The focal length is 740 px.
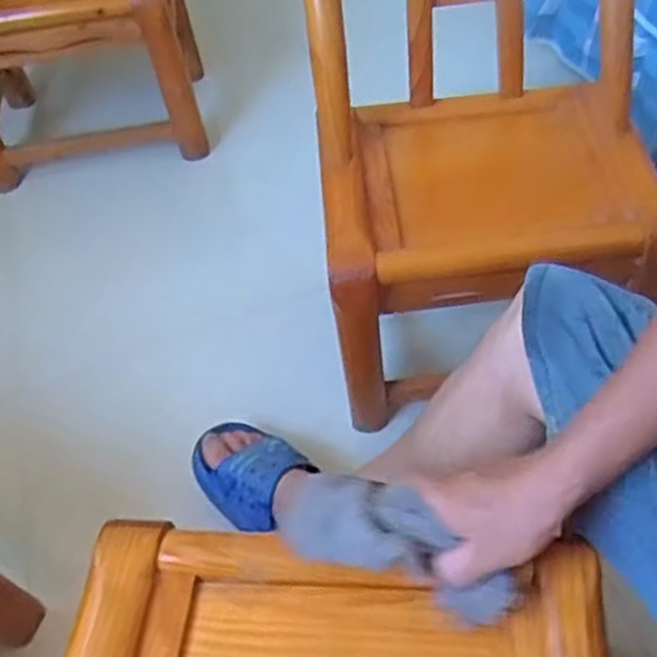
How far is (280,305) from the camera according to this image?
1230 mm

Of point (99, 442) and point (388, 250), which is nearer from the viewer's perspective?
point (388, 250)

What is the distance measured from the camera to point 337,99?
31.13 inches

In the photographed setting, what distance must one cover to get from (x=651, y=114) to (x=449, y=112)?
0.50 meters

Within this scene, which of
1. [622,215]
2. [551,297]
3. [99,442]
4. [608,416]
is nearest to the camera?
[608,416]

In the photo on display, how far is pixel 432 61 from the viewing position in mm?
844

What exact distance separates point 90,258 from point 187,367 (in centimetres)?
25.9

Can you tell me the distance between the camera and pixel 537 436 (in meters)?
0.64

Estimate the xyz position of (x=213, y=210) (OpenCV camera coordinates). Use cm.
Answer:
(-20.1, -21.8, 132.0)

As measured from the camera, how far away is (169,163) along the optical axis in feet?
4.33

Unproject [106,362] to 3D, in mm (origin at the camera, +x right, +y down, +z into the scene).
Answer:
(-367, 42, 1323)

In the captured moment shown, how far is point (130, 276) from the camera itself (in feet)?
4.38

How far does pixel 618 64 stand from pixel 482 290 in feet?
0.97

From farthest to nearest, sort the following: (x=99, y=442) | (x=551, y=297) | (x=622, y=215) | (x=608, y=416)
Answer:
(x=99, y=442) → (x=622, y=215) → (x=551, y=297) → (x=608, y=416)

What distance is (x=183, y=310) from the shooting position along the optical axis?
131.6 centimetres

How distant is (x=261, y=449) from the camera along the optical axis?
0.93m

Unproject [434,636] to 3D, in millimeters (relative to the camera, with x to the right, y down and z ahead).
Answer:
(79, 211, 571)

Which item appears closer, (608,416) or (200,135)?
(608,416)

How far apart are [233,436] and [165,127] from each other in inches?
23.48

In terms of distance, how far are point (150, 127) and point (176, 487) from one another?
592 millimetres

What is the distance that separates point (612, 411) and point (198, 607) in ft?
1.10

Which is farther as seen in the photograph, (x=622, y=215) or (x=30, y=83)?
(x=30, y=83)

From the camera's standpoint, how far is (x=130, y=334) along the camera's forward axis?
4.372 feet
